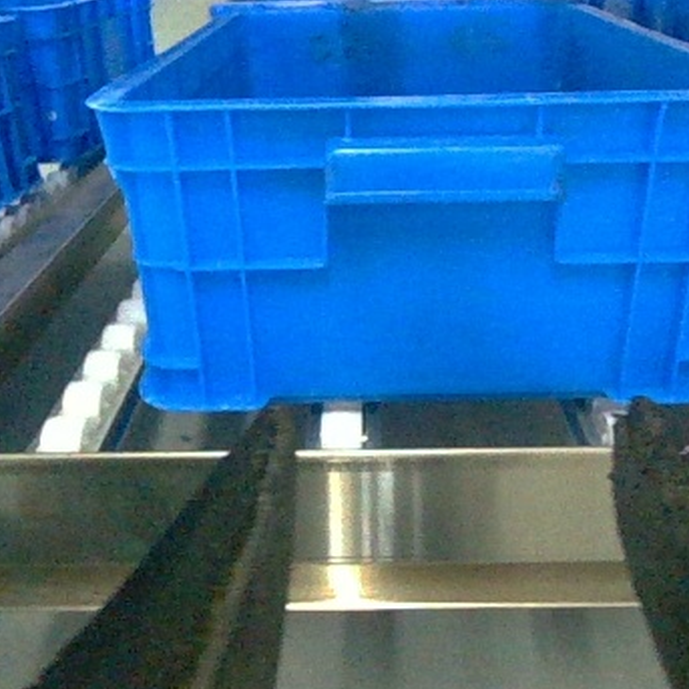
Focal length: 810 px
Is the blue crate @ (454, 195) rightward of where the gripper currently is?
[A] No
[B] Yes
[B]
how much further does the gripper need to advance to be level with the blue crate @ (454, 195)
[A] 164 mm
[B] 253 mm
[B]
